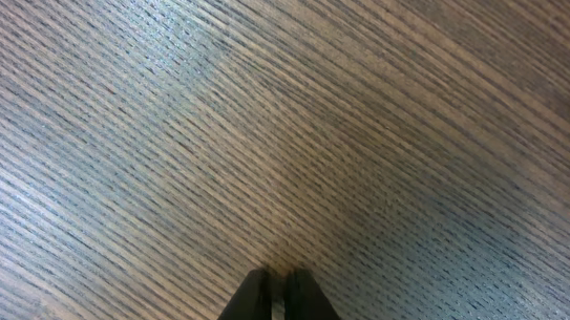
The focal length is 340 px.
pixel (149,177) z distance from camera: 94 mm
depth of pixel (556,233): 98 mm
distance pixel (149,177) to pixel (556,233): 118 mm
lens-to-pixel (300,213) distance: 96 mm
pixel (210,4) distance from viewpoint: 88 mm
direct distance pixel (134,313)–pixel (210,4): 90 mm
